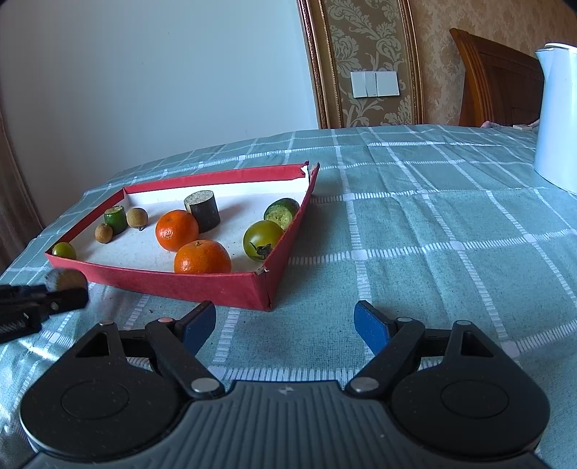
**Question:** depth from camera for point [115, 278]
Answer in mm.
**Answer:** Roughly 204 mm from the viewpoint.

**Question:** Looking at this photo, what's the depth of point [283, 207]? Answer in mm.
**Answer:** The depth is 242 mm.

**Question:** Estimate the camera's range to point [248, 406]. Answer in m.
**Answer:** That's 0.048 m.

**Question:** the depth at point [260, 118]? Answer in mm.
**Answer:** Looks like 850 mm.

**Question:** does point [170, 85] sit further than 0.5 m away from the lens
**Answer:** yep

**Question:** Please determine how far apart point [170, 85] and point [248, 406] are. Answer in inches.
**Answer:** I get 37.4 in.

